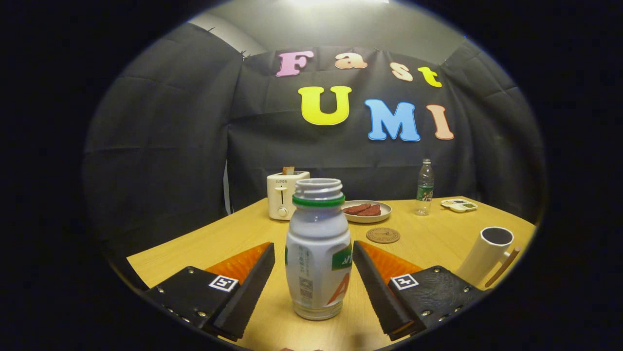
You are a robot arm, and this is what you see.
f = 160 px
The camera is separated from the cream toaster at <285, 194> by 18.4 in.
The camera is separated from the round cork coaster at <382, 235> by 14.4 in.
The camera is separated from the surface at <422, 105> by 31.5 in.
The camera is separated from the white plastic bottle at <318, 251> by 4.3 in.
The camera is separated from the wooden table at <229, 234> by 14.7 in.
